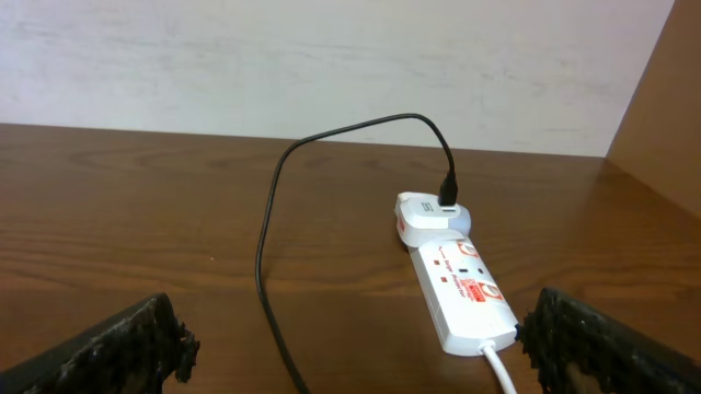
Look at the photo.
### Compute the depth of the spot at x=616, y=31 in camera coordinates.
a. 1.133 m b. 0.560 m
b.

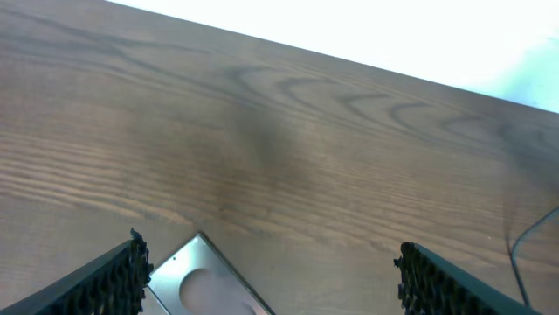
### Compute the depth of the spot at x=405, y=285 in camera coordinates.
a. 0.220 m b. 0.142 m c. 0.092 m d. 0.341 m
c.

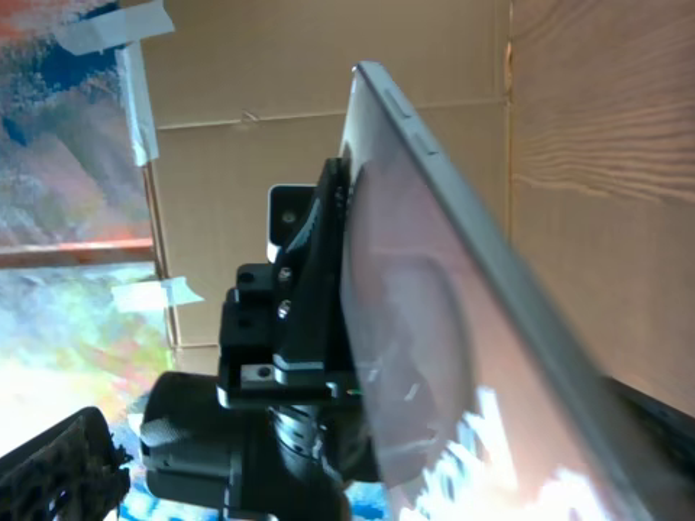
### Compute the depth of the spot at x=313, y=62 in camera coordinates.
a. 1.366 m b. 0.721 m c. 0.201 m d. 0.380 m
b.

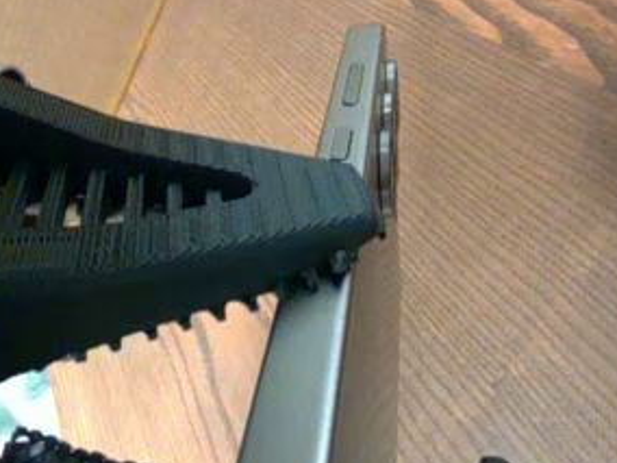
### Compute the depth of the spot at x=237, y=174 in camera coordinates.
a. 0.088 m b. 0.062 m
a.

